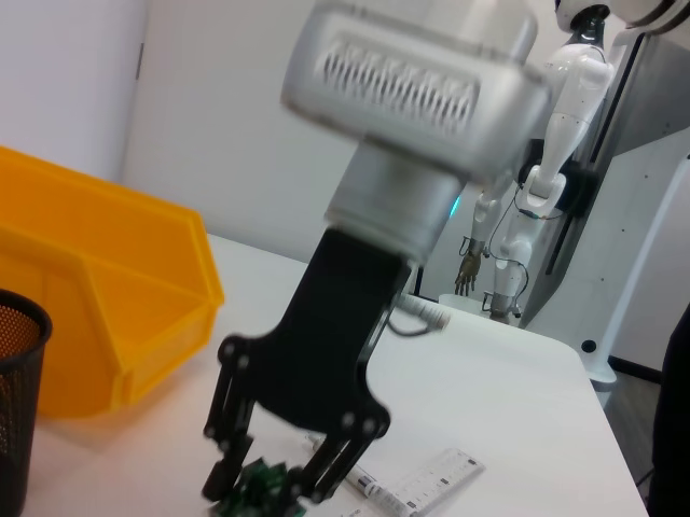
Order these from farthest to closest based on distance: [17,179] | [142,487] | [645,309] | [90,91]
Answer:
[645,309], [90,91], [17,179], [142,487]

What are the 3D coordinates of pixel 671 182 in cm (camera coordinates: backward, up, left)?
(-187.7, 22.3, -94.2)

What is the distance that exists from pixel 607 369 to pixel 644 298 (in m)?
0.799

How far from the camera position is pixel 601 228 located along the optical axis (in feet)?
6.379

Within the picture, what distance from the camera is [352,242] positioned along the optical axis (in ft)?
0.945

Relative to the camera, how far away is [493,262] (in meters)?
2.453

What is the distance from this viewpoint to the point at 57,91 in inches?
26.58

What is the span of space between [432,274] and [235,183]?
2.010 meters

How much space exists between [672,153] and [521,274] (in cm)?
53.4

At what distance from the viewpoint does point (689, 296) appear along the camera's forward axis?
2741 millimetres

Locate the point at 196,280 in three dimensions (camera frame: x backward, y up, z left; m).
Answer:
(-0.503, -0.015, 0.108)

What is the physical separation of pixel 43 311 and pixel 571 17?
6.447 feet

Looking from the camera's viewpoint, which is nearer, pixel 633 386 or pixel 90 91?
pixel 90 91

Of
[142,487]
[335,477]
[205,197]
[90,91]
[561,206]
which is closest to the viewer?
[335,477]

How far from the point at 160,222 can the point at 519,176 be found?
1682 millimetres

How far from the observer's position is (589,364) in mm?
2084

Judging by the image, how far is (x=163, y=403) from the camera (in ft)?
1.534

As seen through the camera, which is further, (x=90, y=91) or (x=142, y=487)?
(x=90, y=91)

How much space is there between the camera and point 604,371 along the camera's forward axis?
210.1 cm

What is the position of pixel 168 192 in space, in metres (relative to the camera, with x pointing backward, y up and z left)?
(-0.872, 0.092, 0.224)

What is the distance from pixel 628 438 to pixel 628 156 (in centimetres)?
103.4

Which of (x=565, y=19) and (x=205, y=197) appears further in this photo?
(x=565, y=19)

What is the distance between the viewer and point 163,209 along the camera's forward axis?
1.630 feet
